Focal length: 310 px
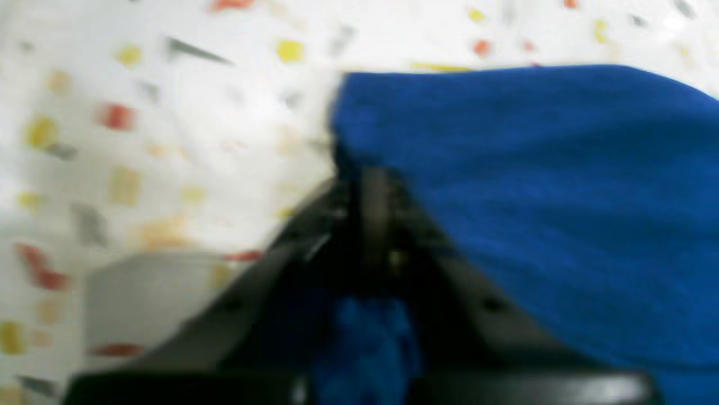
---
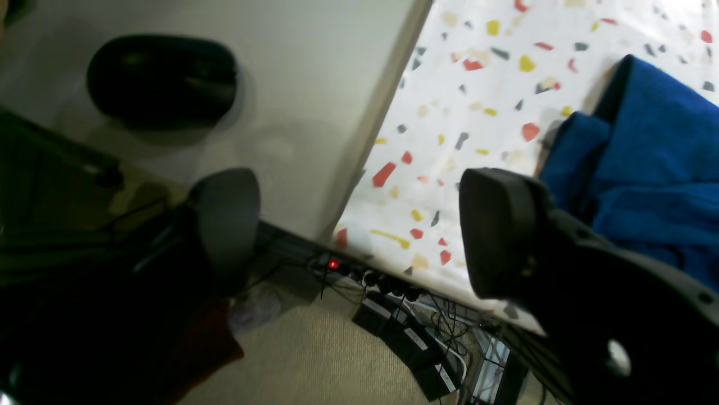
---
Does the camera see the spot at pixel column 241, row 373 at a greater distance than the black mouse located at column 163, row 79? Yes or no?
yes

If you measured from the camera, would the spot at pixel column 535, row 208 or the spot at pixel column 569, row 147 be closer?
the spot at pixel column 535, row 208

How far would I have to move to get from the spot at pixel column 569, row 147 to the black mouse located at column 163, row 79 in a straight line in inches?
roughly 11 inches

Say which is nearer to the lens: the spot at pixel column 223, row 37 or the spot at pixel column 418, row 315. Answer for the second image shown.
the spot at pixel column 223, row 37

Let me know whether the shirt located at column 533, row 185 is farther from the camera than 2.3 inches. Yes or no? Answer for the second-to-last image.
yes

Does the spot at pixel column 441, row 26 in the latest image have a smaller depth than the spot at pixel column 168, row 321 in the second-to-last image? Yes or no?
no

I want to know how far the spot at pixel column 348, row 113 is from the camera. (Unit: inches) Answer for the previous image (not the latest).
roughly 4 inches

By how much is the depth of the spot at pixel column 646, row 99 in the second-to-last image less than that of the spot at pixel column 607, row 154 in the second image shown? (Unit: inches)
3 inches

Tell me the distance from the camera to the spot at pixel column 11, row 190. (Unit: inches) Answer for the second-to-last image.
roughly 4 inches

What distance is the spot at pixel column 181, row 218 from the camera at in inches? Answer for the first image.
roughly 4 inches

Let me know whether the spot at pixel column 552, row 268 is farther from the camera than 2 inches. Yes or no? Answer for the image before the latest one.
yes

